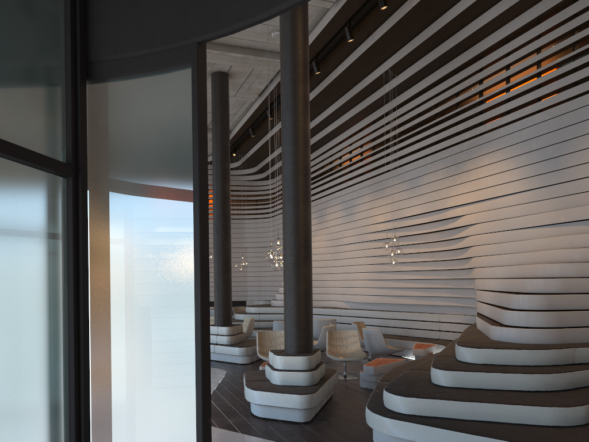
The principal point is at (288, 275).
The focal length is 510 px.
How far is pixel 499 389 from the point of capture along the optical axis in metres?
4.85

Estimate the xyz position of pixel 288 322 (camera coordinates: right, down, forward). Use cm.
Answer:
(0, 58, 642)

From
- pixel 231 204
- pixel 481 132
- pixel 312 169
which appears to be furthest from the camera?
pixel 231 204

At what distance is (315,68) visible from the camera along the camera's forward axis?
394 inches

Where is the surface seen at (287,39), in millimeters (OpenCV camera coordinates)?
(-9, -2984, 6418)

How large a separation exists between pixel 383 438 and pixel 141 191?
149 inches

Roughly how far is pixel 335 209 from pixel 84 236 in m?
11.8

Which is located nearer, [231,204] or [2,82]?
[2,82]

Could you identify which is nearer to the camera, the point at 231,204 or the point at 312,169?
the point at 312,169

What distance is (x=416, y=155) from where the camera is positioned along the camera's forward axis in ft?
32.3

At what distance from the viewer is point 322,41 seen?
918 centimetres

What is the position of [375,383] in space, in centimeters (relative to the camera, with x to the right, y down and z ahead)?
(128, 158, 751)

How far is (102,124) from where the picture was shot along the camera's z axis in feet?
6.17

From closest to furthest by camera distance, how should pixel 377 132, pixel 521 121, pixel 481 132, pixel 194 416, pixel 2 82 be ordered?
pixel 2 82 < pixel 194 416 < pixel 521 121 < pixel 481 132 < pixel 377 132

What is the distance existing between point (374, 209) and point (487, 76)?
3.88m

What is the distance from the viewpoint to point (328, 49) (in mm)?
9783

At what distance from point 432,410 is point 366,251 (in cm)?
751

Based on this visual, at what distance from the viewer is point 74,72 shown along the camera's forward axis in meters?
1.80

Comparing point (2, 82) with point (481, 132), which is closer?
point (2, 82)

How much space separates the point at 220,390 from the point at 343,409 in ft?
6.96

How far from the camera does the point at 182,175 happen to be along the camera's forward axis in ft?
5.82

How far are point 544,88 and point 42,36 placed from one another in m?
7.09

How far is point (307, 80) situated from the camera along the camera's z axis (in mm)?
6479
